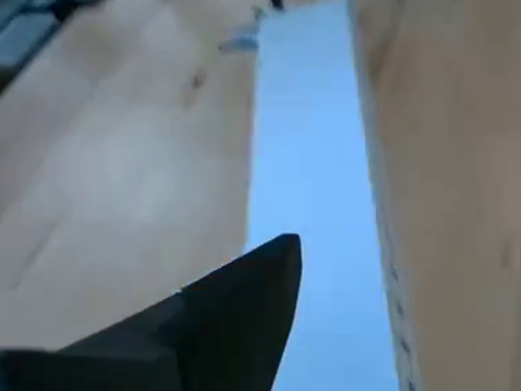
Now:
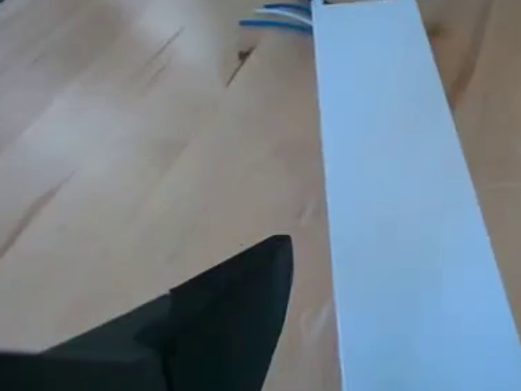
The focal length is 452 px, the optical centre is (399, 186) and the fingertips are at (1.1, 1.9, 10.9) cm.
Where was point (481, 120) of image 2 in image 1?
[395, 98]
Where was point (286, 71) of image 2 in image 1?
[235, 89]
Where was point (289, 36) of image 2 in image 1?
[238, 59]
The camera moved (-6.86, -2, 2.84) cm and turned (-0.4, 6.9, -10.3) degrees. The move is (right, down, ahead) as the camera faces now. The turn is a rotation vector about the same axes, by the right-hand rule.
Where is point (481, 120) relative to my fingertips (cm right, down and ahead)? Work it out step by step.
Match in image 1: (395, 98)
Lens distortion: small
With the camera's turn undone = (395, 98) rotated by (0.4, -6.9, 10.3) degrees = (357, 90)
Disparity in x = 357 - 481 = -124 px
Pixels from centre = 357 - 399 = -42 px
Depth = (focal length * move right - pixels from centre * move ahead) / disparity = (452 * (-6.86) - (-42) * 2.84) / (-124) = (-3100.72 - (-119.28)) / (-124) = -2981.44 / (-124) = 24.0 cm
Right of the camera = (x - centre x) * depth / focal length = (481 - 399) * 24.0 / 452 = 4.4 cm
Down from the camera = (y - centre y) * depth / focal length = (120 - 186) * 24.0 / 452 = -3.5 cm
From the fingertips = (right, down, depth) - fingertips = (4.4, -3.5, 24.0) - (1.1, 1.9, 10.9) = (3.3, -5.4, 13.1) cm
Between the fingers? no
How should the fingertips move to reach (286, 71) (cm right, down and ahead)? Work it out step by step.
Match in image 1: (235, 89)
Lens distortion: small
With the camera's turn undone = (235, 89) rotated by (0.4, -6.9, 10.3) degrees = (192, 46)
Disparity in x = 192 - 286 = -94 px
Pixels from centre = 192 - 399 = -207 px
Depth = (focal length * move right - pixels from centre * move ahead) / disparity = (452 * (-6.86) - (-207) * 2.84) / (-94) = (-3100.72 - (-587.88)) / (-94) = -2512.84 / (-94) = 26.7 cm
Right of the camera = (x - centre x) * depth / focal length = (286 - 399) * 26.7 / 452 = -6.7 cm
Down from the camera = (y - centre y) * depth / focal length = (71 - 186) * 26.7 / 452 = -6.8 cm
From the fingertips = (right, down, depth) - fingertips = (-6.7, -6.8, 26.7) - (1.1, 1.9, 10.9) = (-7.8, -8.7, 15.8) cm
Between the fingers? no
